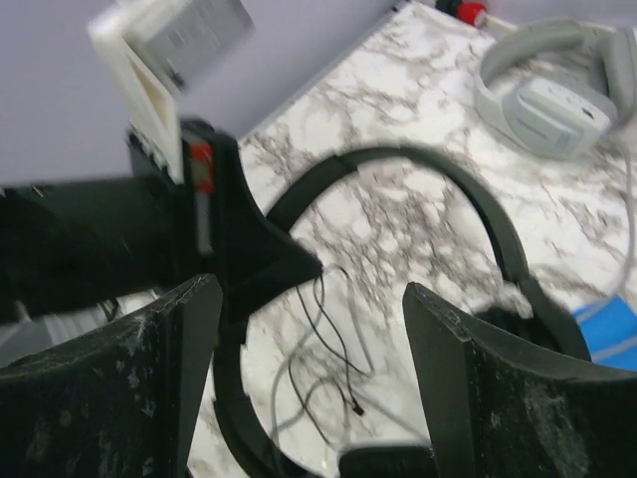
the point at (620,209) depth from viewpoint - 0.436 m
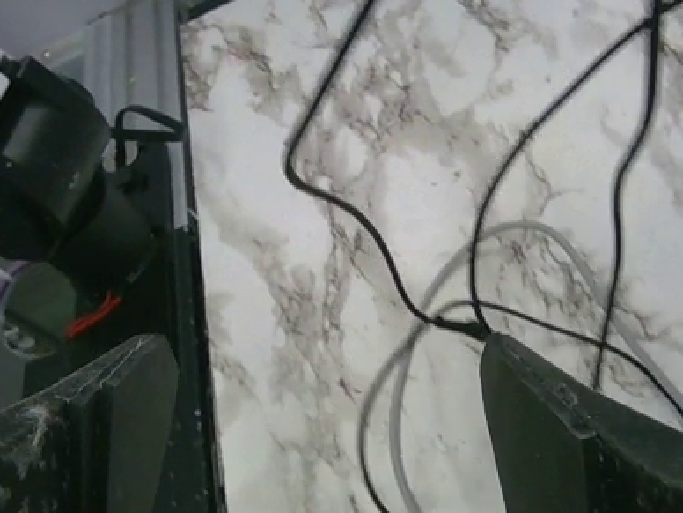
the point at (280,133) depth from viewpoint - 0.474 m
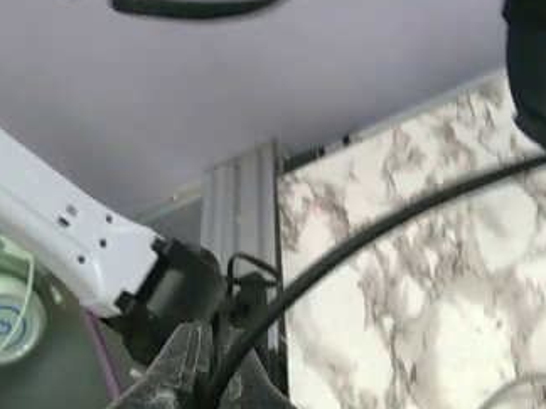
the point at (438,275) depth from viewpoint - 0.522 m
